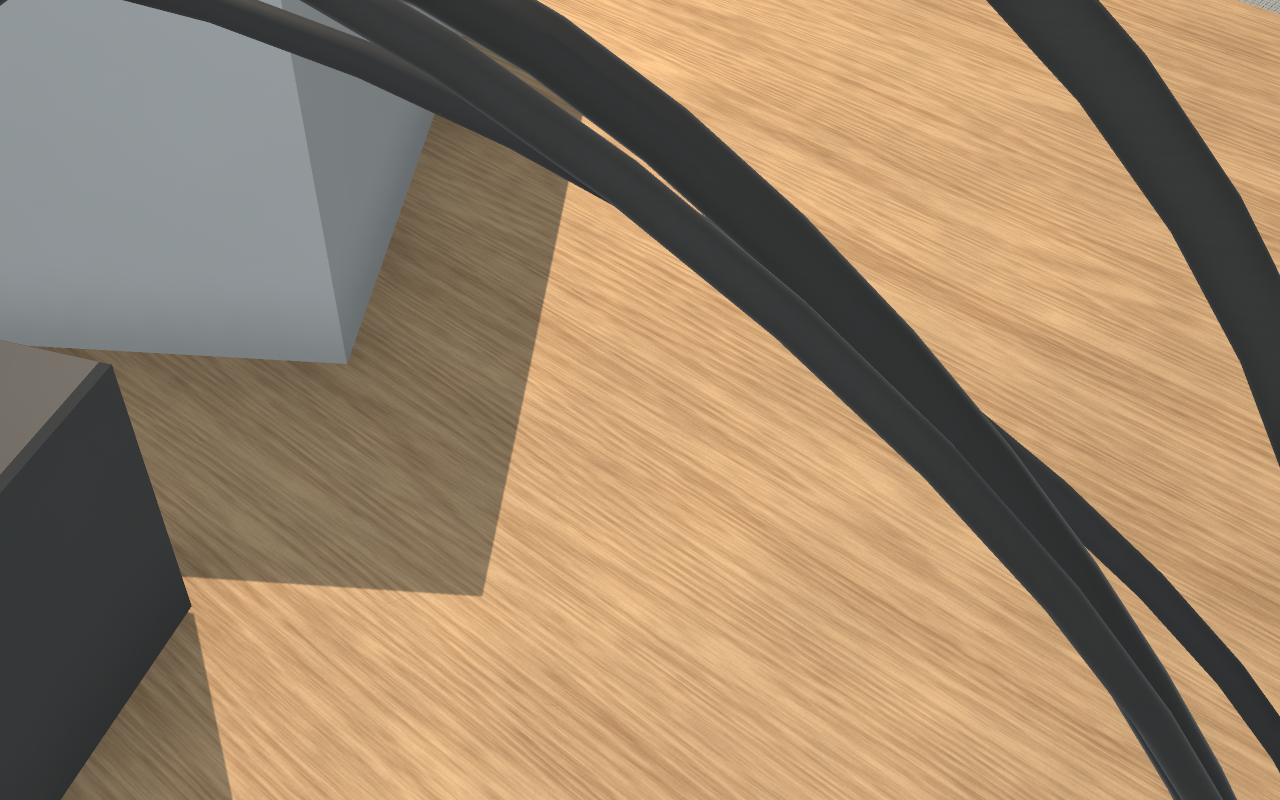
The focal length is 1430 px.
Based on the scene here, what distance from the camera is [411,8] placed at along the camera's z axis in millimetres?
151

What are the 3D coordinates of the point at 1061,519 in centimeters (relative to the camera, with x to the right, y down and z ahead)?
(6.2, 1.8, 21.2)

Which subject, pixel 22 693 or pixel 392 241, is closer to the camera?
pixel 22 693

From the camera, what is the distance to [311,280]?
50.4cm

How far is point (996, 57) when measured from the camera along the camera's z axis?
69.6cm

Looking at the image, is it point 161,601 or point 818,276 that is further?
point 161,601

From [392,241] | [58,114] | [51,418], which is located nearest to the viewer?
[51,418]

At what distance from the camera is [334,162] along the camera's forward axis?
498 millimetres

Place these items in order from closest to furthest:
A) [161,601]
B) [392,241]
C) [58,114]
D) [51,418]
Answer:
1. [51,418]
2. [161,601]
3. [58,114]
4. [392,241]

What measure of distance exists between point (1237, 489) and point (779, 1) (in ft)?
1.211

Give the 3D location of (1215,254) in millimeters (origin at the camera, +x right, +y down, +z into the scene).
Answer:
(86, -22, 214)

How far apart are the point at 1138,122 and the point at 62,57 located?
0.360 meters

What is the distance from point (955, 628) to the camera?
1.447 ft

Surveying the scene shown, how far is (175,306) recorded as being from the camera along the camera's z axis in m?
0.518

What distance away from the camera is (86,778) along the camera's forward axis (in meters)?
0.401

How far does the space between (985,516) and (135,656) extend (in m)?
0.313

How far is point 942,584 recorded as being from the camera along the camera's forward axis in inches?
17.86

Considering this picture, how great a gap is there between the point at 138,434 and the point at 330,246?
9.5 centimetres

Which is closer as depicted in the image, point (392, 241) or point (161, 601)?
point (161, 601)

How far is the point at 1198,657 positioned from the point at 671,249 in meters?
0.167

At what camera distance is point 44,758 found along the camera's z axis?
38.3cm

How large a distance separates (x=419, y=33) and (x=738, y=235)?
6.2cm

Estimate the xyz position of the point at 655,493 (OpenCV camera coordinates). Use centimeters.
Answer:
(0.5, 3.1, 48.2)
